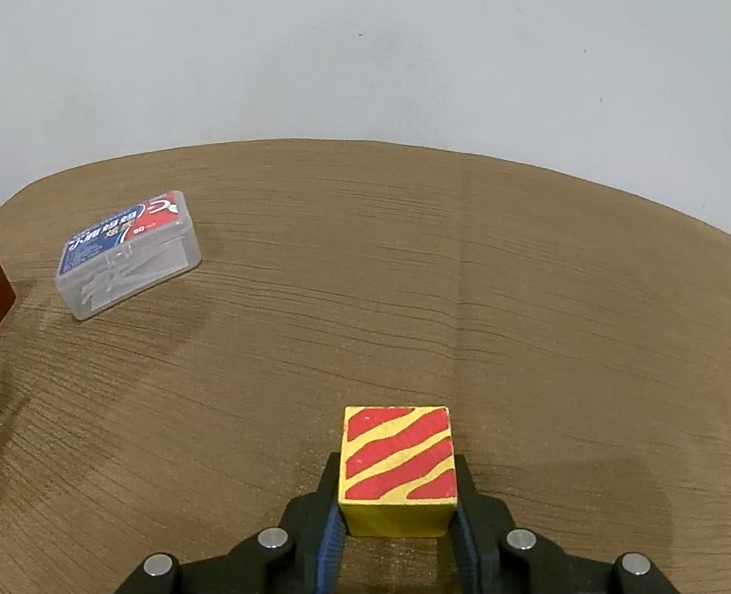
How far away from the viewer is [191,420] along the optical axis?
13.7 centimetres

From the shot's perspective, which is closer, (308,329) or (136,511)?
(136,511)

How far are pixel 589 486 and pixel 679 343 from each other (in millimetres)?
118

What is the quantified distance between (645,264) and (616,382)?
130 mm

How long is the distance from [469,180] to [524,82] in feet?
0.41

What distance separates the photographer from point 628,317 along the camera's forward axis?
0.18 meters

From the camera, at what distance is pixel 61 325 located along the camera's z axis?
18.6cm

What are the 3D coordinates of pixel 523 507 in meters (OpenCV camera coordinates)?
(0.053, 0.069, 0.107)

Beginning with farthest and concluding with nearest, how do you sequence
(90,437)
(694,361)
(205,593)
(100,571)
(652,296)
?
(652,296) → (694,361) → (90,437) → (100,571) → (205,593)

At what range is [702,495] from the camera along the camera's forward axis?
9.8 centimetres

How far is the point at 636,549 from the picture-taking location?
88mm

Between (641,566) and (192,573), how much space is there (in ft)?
0.32

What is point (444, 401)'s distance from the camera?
14.2cm

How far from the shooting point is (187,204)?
28.8 centimetres

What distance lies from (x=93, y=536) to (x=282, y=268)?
0.528 feet

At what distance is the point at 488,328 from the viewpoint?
17.3cm

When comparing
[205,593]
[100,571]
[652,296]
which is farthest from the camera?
[652,296]

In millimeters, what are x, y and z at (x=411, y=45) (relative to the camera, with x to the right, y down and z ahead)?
(37, -244, 313)

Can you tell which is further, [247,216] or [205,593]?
[247,216]

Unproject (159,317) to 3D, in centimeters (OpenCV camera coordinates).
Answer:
(-10.9, 0.7, 18.4)

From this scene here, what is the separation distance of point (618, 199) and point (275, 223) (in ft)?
1.01

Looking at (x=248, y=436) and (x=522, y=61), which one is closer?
(x=248, y=436)

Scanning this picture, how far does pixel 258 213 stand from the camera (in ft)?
0.87
